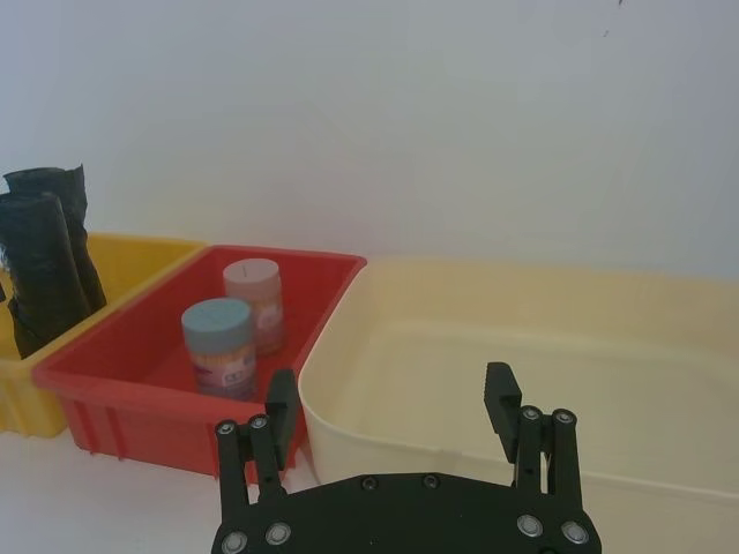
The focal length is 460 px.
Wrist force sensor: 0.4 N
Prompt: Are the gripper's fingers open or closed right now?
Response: They are open

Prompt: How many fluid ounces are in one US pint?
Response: 16 fluid ounces

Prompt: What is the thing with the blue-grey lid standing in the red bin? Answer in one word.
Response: Jar

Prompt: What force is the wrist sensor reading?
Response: The wrist sensor reads 0.4 N.

Prompt: Need the closer of pixel (316, 30) and pixel (547, 513) to the camera. Answer in a sentence.
Response: Of pixel (316, 30) and pixel (547, 513), the lower depth value goes to pixel (547, 513).

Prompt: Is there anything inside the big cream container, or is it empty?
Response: It looks empty from what can be seen.

Prompt: Tell me the distance between the camera and the cream tub at (647, 345). Answer in a sentence.
Response: In this image, the depth of the cream tub at (647, 345) is roughly 424 millimetres.

